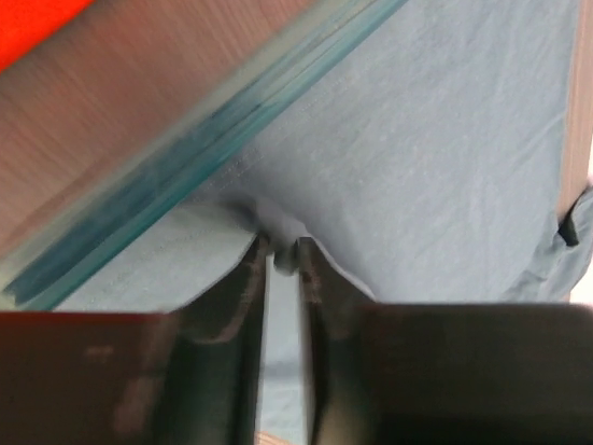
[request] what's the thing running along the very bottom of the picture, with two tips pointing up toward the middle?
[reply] dark gripper jaws
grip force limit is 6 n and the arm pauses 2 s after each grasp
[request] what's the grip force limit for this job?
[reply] the grip force limit is 6 n.
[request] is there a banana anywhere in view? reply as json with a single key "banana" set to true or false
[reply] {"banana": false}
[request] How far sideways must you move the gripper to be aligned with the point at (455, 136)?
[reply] right: 115 mm
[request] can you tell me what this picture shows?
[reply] a close-up wrist view of a dark gripper with its tips at some wrinkled grey-blue fabric, next to a brownish board-like strip with a teal edge and a bit of bright red in the corner.
